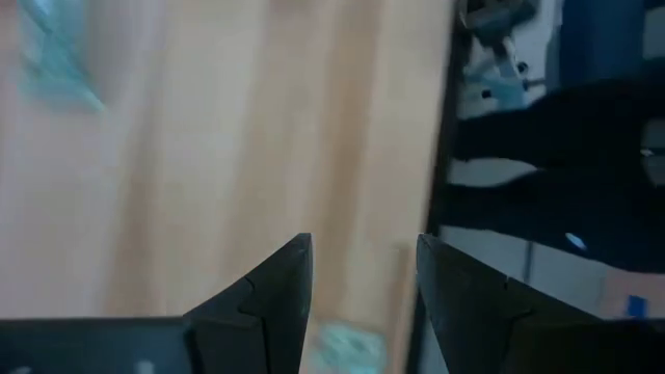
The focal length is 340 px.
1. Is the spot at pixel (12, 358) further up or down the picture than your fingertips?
down
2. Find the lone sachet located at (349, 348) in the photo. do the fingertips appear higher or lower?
higher
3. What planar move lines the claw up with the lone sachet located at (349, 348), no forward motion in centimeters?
left: 0.1 cm and down: 11.1 cm
